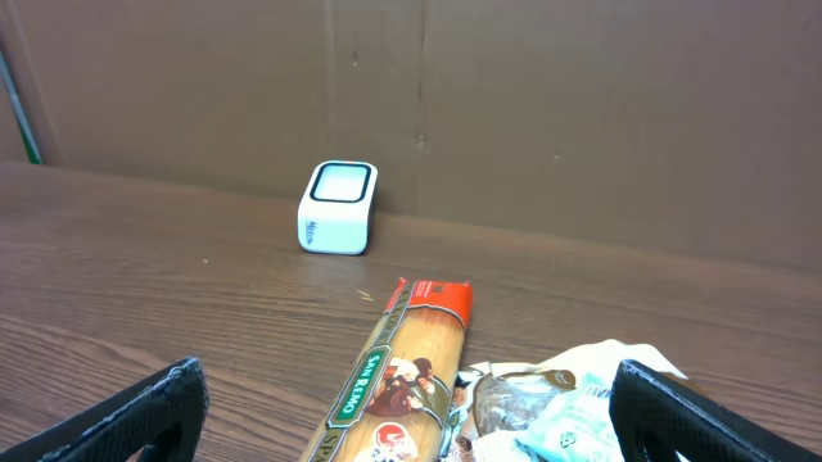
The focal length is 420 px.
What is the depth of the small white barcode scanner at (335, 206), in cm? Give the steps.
Physical size: about 9.4 cm
Opposite edges: (300, 203), (373, 210)
Apparent size = sqrt((373 - 300)^2 + (210 - 203)^2) = 73 px
Distance = focal length * physical size / apparent size = 420 * 9.4 / 73 = 54.1 cm
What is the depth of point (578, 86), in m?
0.536
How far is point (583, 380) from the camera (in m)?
0.313
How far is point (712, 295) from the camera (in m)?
0.477
